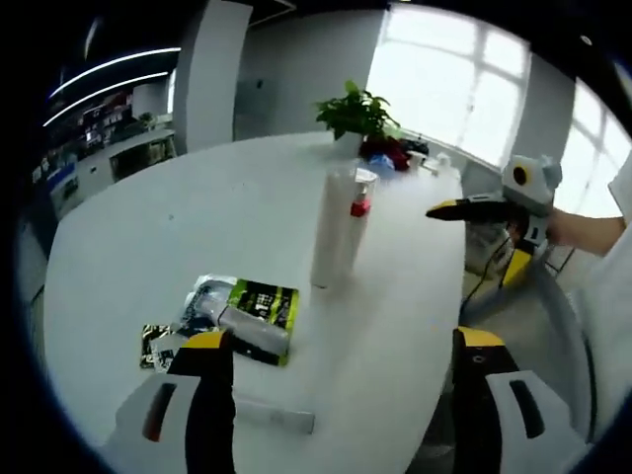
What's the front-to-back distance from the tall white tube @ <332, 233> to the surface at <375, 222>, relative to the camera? roughly 27.2 centimetres
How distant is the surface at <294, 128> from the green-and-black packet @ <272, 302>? roughly 276.5 centimetres
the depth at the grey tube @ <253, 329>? roughly 20.1 centimetres
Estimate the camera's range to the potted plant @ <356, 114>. roughly 83.5 centimetres
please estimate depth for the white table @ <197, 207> roughly 41.1 centimetres
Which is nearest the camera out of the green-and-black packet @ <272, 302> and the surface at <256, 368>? the surface at <256, 368>
